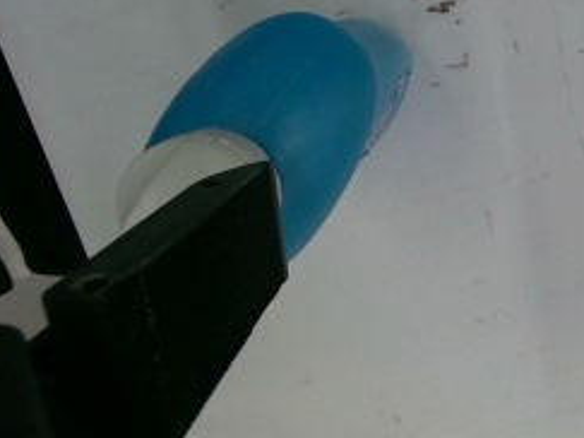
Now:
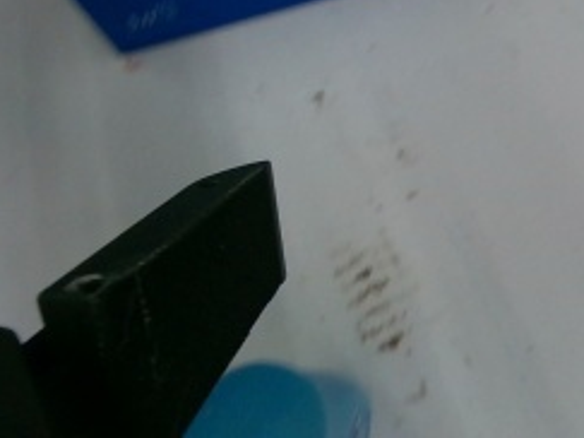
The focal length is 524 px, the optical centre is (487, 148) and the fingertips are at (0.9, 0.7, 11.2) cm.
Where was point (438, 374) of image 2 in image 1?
[484, 50]
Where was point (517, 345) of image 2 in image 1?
[570, 44]
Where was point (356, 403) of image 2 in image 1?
[400, 62]
